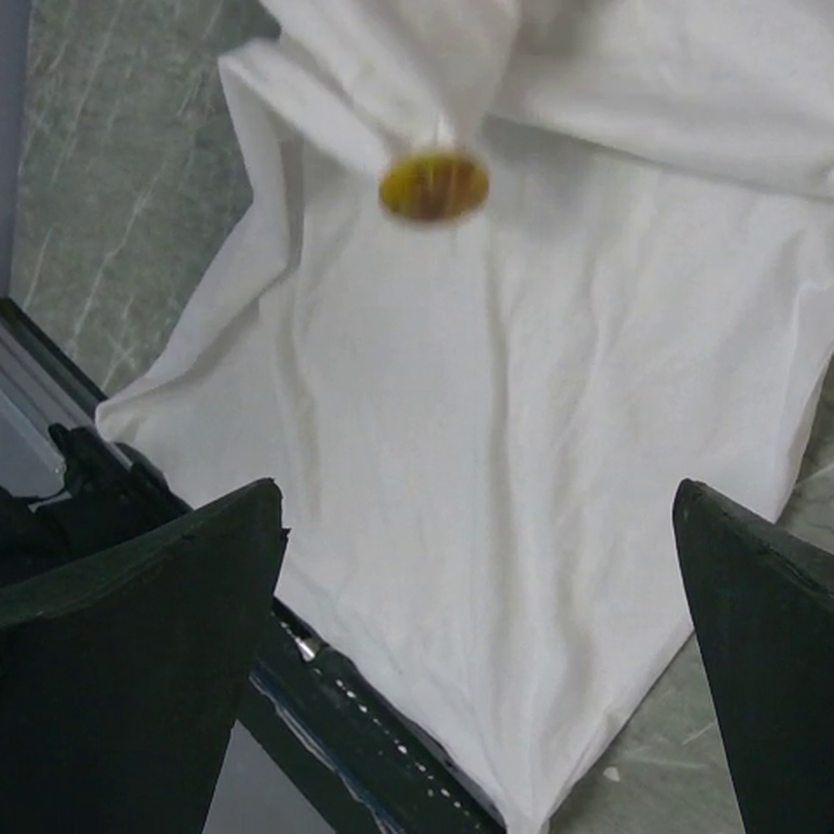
Operator: How far in the gripper's pointing direction does the clothing near (x=628, y=383) lie beyond the fingertips?
Robot: Roughly 13.0 cm
Operator: What direction, left or right, puts the gripper in line with the brooch near (x=431, y=186)?
Robot: Left
Operator: Is the clothing near (x=628, y=383) further left than the gripper is? Yes or no?
Robot: No
Operator: Determine the axial distance between the fingertips and the brooch near (x=431, y=186).
Robot: Roughly 16.7 cm
